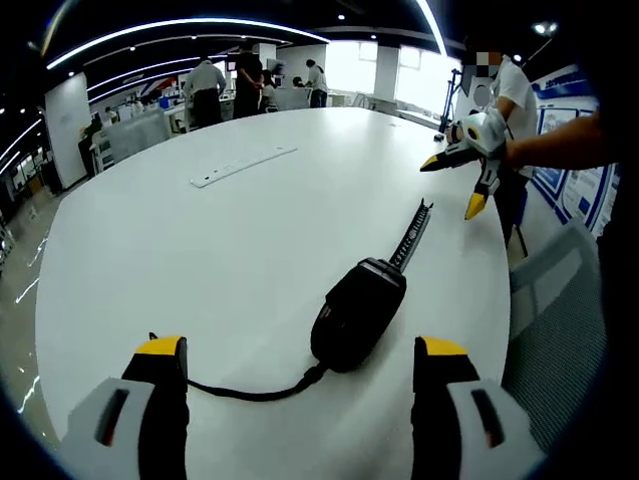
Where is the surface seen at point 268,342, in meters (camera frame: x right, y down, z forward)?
(-0.045, 0.092, 0.171)

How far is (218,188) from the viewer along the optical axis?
0.364 m

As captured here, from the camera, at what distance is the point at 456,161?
1.114 ft

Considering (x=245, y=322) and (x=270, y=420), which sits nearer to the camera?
(x=270, y=420)

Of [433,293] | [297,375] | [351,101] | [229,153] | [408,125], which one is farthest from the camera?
[351,101]

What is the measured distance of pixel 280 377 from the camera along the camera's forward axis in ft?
0.488

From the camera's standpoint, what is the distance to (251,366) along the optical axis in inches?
5.97

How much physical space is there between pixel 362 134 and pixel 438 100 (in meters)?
4.959

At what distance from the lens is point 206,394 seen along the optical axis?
4.86 inches

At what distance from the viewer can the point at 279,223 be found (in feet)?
0.976

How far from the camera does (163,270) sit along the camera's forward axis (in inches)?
8.28

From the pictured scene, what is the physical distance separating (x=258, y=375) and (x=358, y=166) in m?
0.479

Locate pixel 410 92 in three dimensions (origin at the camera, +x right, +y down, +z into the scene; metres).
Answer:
(2.356, -3.723, 4.050)

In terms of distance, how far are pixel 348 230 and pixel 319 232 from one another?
42 mm

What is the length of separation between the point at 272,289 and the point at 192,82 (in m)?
3.029

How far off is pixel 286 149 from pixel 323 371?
53.9 centimetres

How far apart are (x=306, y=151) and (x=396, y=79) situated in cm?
560.6

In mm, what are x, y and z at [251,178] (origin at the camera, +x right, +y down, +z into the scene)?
(-136, -125, 398)

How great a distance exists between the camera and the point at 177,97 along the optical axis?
141.93 inches

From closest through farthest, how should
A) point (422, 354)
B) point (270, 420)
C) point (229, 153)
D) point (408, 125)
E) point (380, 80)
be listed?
point (422, 354)
point (270, 420)
point (229, 153)
point (408, 125)
point (380, 80)

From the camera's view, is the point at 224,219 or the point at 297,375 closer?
the point at 297,375

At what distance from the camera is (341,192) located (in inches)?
15.06

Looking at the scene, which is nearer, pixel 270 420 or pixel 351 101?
pixel 270 420
